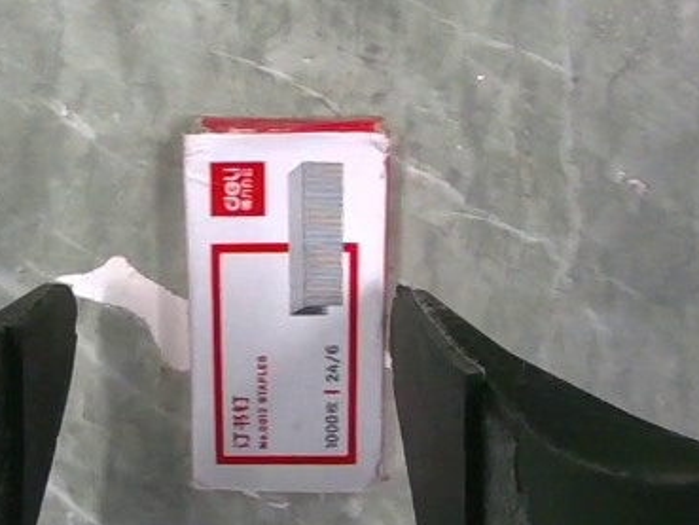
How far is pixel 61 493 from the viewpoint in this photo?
0.175 meters

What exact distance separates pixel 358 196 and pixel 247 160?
2.1 cm

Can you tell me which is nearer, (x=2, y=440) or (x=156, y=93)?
(x=2, y=440)

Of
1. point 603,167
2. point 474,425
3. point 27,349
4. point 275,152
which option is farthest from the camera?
point 603,167

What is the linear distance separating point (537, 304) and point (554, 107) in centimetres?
4.0

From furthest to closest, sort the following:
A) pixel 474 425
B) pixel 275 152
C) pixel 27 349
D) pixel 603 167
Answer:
pixel 603 167 → pixel 275 152 → pixel 27 349 → pixel 474 425

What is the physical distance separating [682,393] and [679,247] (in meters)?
0.031

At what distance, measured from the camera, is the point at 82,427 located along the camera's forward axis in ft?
0.564

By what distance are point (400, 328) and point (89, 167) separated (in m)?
0.071

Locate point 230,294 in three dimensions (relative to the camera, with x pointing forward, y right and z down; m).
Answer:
(0.151, -0.022, 0.006)

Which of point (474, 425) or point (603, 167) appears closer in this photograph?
point (474, 425)

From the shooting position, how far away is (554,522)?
0.071 m

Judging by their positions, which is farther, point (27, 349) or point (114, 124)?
point (114, 124)

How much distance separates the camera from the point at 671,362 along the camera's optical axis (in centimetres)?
17.9

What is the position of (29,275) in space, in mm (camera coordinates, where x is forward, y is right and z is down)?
(164, -66, 3)

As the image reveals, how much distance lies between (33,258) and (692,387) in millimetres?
139

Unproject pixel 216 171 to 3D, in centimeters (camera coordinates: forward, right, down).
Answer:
(14.6, -2.4, -1.6)

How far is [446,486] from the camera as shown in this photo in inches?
4.26

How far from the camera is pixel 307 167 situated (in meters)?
0.148

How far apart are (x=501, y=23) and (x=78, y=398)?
11.5 centimetres

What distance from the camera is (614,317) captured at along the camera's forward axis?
176mm

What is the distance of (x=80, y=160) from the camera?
159 mm

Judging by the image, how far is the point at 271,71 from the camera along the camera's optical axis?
15.8 cm
